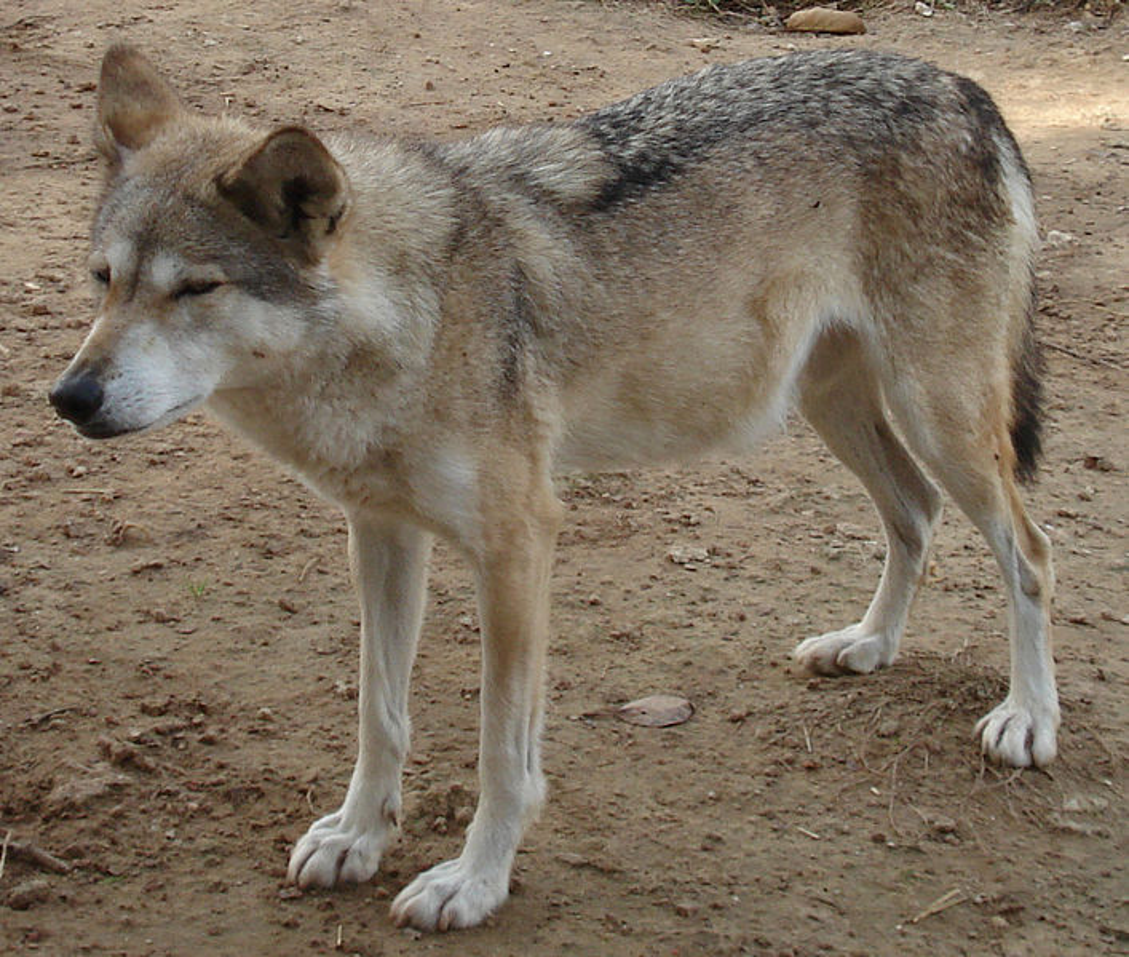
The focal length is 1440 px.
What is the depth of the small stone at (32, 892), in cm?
356.8
